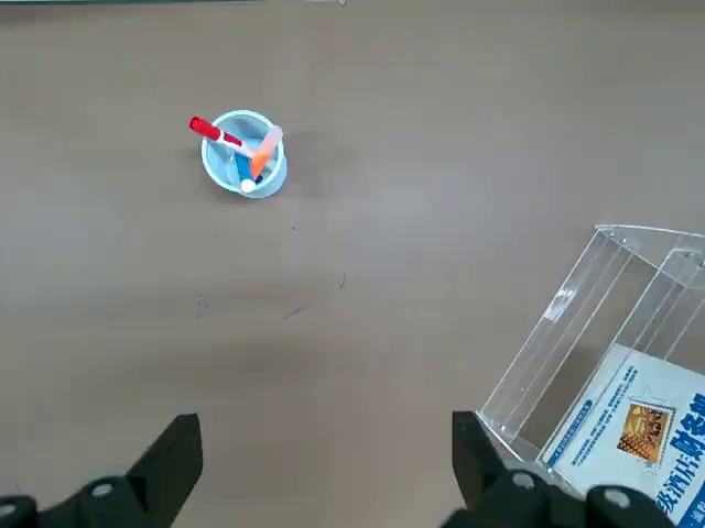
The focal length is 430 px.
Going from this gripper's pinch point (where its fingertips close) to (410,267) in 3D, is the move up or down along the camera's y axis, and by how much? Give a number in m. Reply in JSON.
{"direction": "up", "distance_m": 0.052}

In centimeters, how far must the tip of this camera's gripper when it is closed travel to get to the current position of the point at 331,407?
45.8

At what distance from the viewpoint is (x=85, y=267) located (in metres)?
0.566

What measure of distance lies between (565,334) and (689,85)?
38.4 centimetres

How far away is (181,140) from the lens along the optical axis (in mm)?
563

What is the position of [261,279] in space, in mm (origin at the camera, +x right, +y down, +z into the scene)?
(-125, 19, 577)

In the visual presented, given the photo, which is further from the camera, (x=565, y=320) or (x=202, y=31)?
(x=565, y=320)

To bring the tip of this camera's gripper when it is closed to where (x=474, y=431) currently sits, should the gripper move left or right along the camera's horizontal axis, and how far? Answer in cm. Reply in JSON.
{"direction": "right", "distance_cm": 4.2}

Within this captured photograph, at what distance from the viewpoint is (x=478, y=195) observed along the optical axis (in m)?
0.582

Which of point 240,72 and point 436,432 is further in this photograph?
point 436,432

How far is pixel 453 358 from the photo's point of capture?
0.593 metres

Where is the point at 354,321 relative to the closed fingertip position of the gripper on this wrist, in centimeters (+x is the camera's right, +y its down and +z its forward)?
(0.9, 2.2, 43.0)

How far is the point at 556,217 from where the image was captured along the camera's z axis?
58.8 centimetres

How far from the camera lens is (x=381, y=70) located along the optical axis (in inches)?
22.34

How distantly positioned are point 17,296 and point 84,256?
104mm

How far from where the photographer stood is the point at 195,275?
1.879 ft

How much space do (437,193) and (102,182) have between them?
44.7 centimetres

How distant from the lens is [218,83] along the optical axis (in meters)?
0.560

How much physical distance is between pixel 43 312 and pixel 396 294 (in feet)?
1.556

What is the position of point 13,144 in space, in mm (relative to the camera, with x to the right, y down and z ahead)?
(-445, -159, 554)

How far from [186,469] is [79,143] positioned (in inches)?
22.60

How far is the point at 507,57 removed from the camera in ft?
1.879

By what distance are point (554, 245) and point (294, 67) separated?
42.9cm

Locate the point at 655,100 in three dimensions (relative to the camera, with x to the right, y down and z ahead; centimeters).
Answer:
(41.7, -22.9, 58.3)
